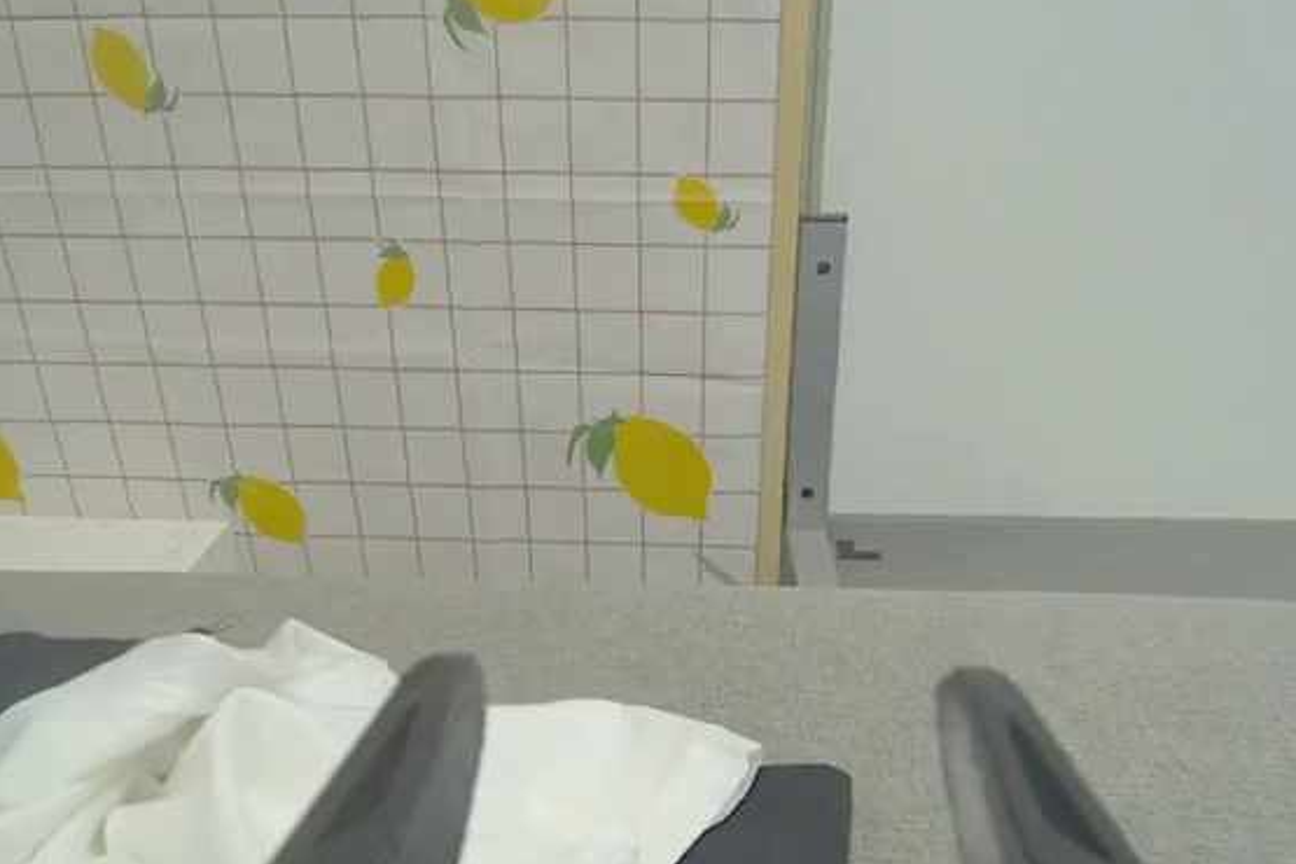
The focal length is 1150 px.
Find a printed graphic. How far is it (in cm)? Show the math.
Position in the image: (662, 465)
Edge pixels: (589, 423), (709, 499)
Apparent size = sqrt((709 - 589)**2 + (499 - 423)**2) = 142 px
Physical size ~ 11.0 cm
Distance = focal length * physical size / apparent size = 1150 * 11.0 / 142 = 89.1 cm
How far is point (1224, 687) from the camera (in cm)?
38.9
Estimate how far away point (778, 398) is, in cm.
85.6
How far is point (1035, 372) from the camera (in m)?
1.017
